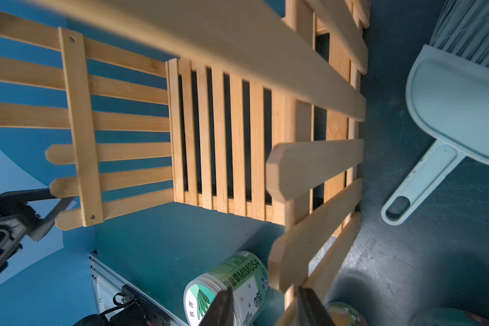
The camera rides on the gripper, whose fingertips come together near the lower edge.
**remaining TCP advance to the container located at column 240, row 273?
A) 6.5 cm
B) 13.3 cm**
B

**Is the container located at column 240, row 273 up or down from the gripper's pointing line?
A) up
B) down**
B

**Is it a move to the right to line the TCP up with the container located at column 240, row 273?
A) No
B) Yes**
A

